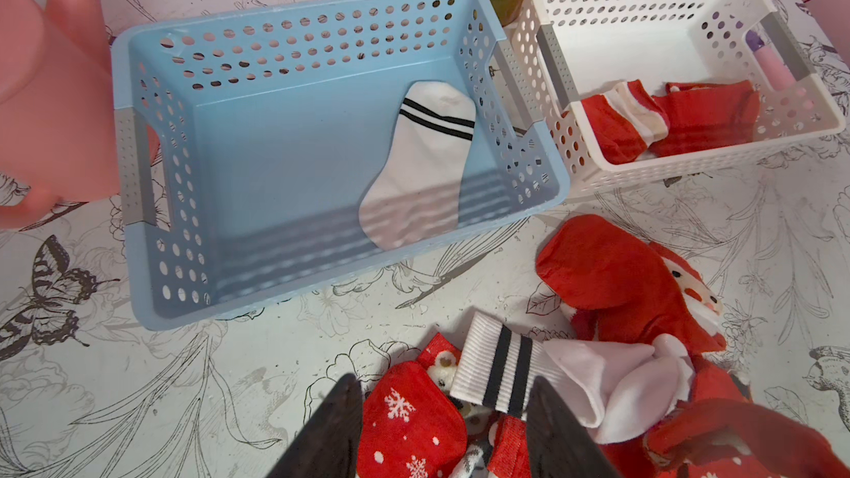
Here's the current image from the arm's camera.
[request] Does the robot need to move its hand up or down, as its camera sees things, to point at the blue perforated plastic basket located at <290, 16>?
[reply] up
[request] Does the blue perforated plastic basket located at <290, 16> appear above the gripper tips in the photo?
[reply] yes
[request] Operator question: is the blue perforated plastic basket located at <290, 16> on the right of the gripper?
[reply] no
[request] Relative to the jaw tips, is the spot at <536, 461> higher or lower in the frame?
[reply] lower
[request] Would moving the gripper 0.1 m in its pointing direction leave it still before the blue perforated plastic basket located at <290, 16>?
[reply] yes
